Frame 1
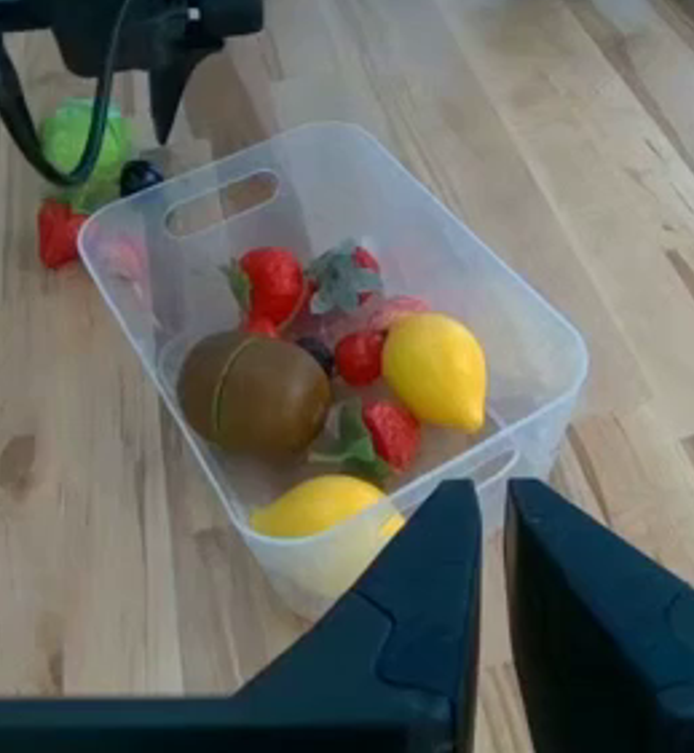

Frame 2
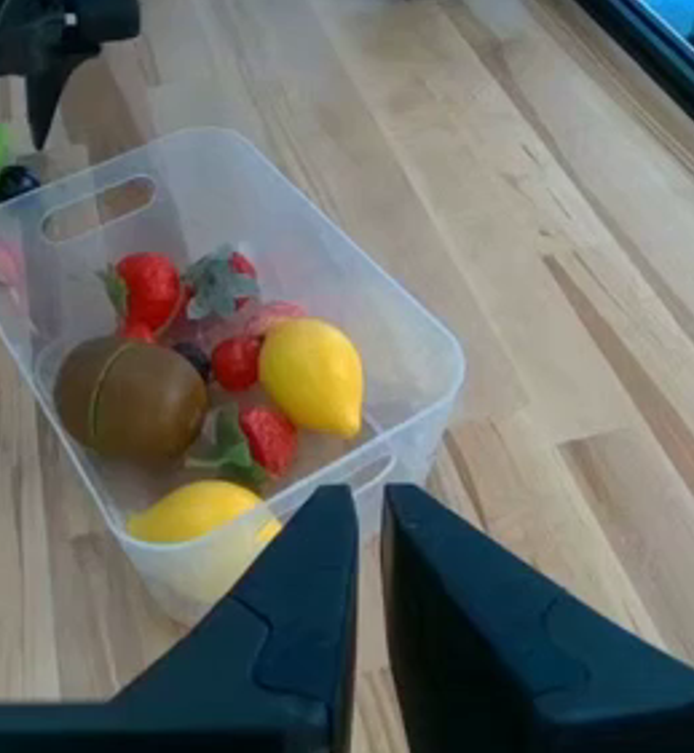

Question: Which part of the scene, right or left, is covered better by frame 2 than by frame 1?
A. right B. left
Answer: A.

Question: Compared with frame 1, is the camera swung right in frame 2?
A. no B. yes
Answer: B.

